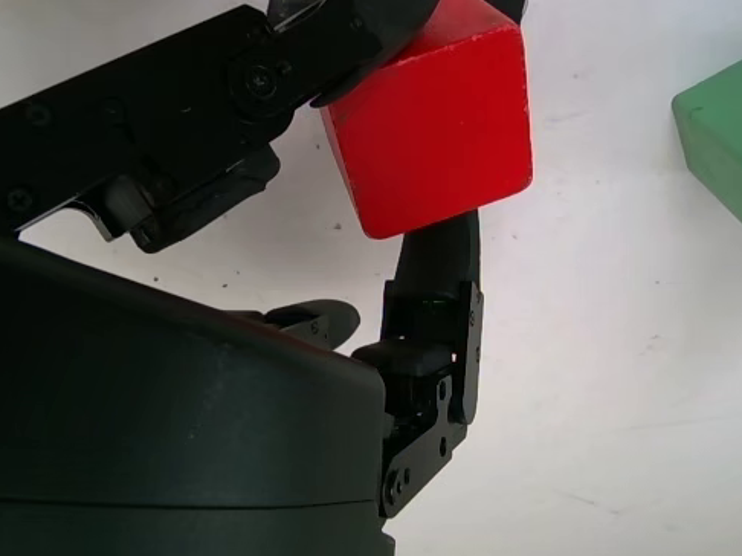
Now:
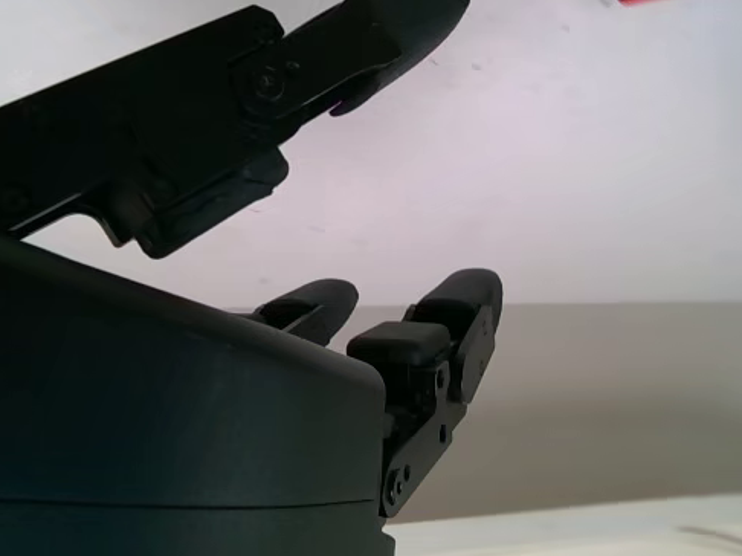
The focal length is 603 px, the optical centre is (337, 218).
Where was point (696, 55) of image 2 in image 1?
[564, 284]
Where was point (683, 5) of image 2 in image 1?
[522, 218]
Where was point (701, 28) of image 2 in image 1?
[558, 248]
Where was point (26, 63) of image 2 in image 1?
out of view
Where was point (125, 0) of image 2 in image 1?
out of view
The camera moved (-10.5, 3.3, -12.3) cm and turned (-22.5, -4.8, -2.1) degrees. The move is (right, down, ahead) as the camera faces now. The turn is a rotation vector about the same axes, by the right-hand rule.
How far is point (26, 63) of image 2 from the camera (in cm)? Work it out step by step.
Same point in image 1: out of view, so can't triangulate
Depth ≈ 35.3 cm
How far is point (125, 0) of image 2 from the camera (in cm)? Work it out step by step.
Same point in image 1: out of view, so can't triangulate
Depth ≈ 32.4 cm
